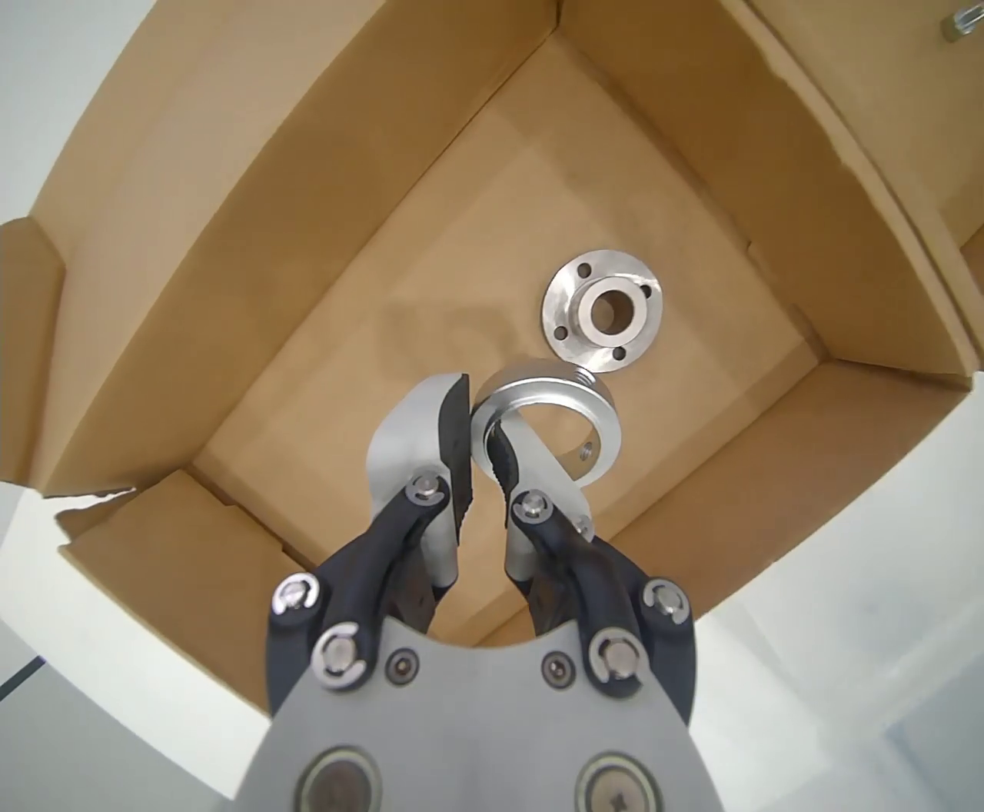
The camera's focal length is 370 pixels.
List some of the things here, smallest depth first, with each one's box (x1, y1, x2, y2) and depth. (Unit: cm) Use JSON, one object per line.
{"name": "brown cardboard box", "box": [0, 0, 982, 706], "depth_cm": 13.2}
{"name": "round metal flange", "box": [541, 249, 663, 372], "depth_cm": 17.5}

